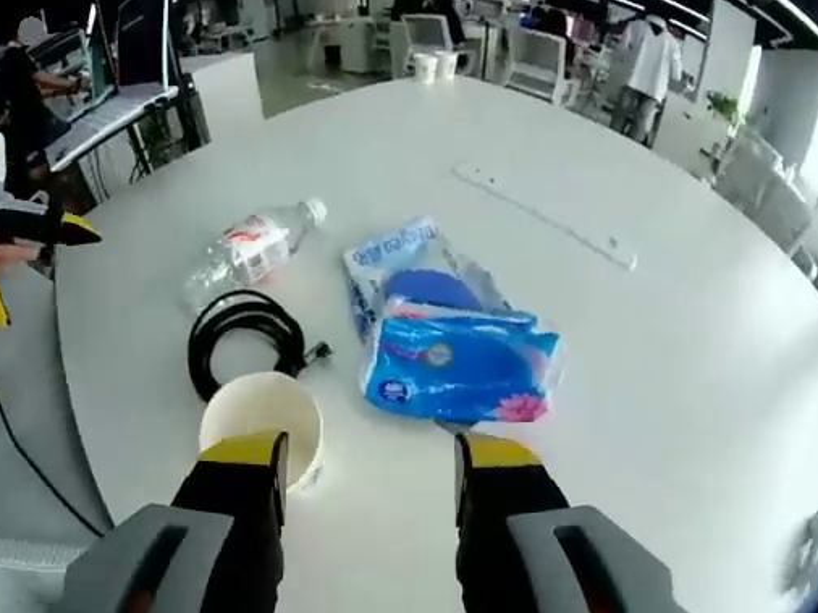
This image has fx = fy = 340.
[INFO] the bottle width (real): 2.4 inches
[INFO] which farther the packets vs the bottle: the bottle
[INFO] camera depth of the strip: 16.2 inches
